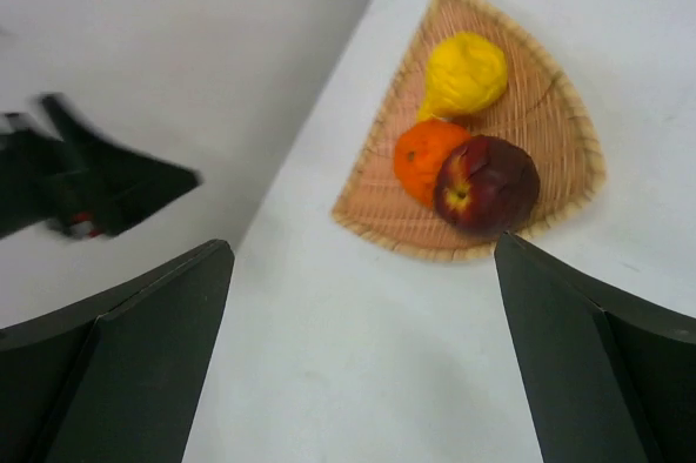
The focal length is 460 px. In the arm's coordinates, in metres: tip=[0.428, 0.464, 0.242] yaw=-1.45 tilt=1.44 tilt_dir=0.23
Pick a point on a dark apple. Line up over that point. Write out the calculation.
Dark apple: pixel (487, 189)
Where the gripper would land: (574, 347)
Offset right in the picture ≈ -0.007 m
Offset up in the picture ≈ 0.080 m
Picture right, in the arm's axes = (cos(yaw), sin(yaw)) = (cos(-1.45), sin(-1.45)) = (0.121, -0.993)
Picture up, in the arm's axes = (-sin(yaw), cos(yaw)) = (0.993, 0.121)
Move = offset right · picture right + offset up · picture up = -0.007 · (0.121, -0.993) + 0.080 · (0.993, 0.121) = (0.079, 0.017) m
Target = tip + move = (0.428, 0.464) + (0.079, 0.017) = (0.507, 0.481) m
Length of the move = √(0.079² + 0.017²) = 0.081 m
Lined up already (within 0.02 m)? 0.081 ≥ 0.02, so no
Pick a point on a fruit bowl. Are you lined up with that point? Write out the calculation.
Fruit bowl: pixel (539, 115)
Where the gripper would land: (574, 347)
Offset right in the picture ≈ 0.017 m, ignoring height (the point only appears left of the landing spot because of the viewpoint)
Offset up in the picture ≈ 0.160 m
Picture right, in the arm's axes = (cos(yaw), sin(yaw)) = (cos(-1.45), sin(-1.45)) = (0.121, -0.993)
Picture up, in the arm's axes = (-sin(yaw), cos(yaw)) = (0.993, 0.121)
Move = offset right · picture right + offset up · picture up = 0.017 · (0.121, -0.993) + 0.160 · (0.993, 0.121) = (0.161, 0.002) m
Target = tip + move = (0.428, 0.464) + (0.161, 0.002) = (0.589, 0.466) m
Length of the move = √(0.161² + 0.002²) = 0.161 m
Lined up (within 0.02 m)? 0.161 ≥ 0.02, so no
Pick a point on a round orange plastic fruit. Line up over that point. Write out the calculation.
Round orange plastic fruit: pixel (425, 147)
Where the gripper would land: (574, 347)
Offset right in the picture ≈ -0.055 m
Offset up in the picture ≈ 0.138 m
Picture right, in the arm's axes = (cos(yaw), sin(yaw)) = (cos(-1.45), sin(-1.45)) = (0.121, -0.993)
Picture up, in the arm's axes = (-sin(yaw), cos(yaw)) = (0.993, 0.121)
Move = offset right · picture right + offset up · picture up = -0.055 · (0.121, -0.993) + 0.138 · (0.993, 0.121) = (0.130, 0.071) m
Target = tip + move = (0.428, 0.464) + (0.130, 0.071) = (0.558, 0.535) m
Length of the move = √(0.130² + 0.071²) = 0.148 m
Lined up already (within 0.02 m)? 0.148 ≥ 0.02, so no
